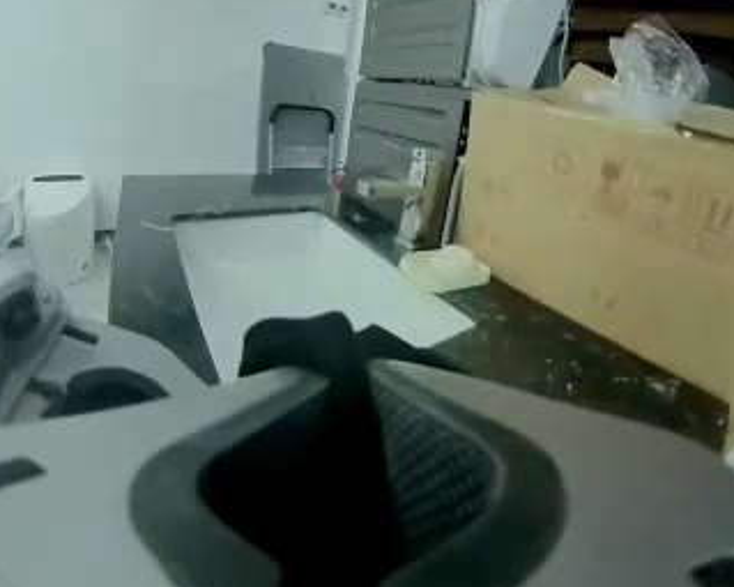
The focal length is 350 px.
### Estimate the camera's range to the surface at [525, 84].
The camera is separated from the surface at [525, 84] by 31 inches.

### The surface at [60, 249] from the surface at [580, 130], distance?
The distance from the surface at [60, 249] to the surface at [580, 130] is 86 inches.

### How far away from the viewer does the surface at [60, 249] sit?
Measured from the camera, the surface at [60, 249] is 58 inches away.

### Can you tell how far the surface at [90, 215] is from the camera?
The depth at the surface at [90, 215] is 65 inches.

